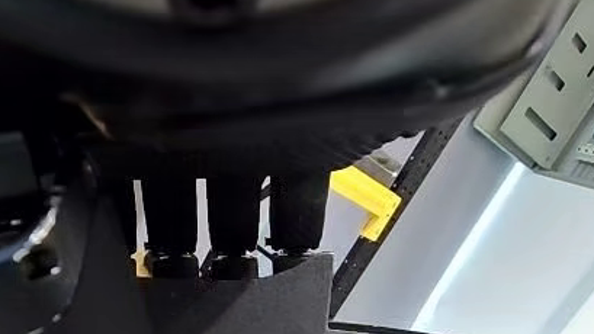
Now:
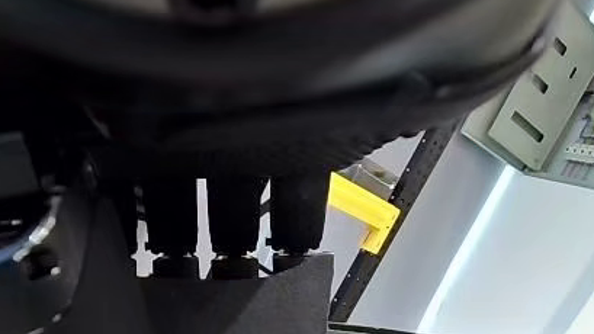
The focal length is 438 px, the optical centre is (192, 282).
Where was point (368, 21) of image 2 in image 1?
on the gripper
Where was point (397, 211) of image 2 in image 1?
[398, 199]
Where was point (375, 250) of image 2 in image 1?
[374, 237]
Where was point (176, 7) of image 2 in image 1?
on the gripper
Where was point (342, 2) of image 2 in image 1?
on the gripper
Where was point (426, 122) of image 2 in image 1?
on the gripper
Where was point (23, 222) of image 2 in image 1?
on the gripper
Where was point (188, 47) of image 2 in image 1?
on the gripper
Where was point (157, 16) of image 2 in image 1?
on the gripper
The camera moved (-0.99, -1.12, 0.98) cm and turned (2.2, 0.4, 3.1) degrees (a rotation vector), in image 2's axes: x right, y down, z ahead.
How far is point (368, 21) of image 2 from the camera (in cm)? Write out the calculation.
Match in image 1: it moves with the camera, so can't triangulate
Estimated depth ≈ 4.5 cm
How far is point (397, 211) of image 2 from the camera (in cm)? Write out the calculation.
Match in image 1: (398, 199)
Lens distortion: small
With the camera's turn undone = (398, 199) rotated by (-2.2, -0.4, -3.1) degrees = (389, 206)
Parallax in x = 389 − 397 = -8 px, too small to triangulate
Estimated depth ≈ 80.0 cm
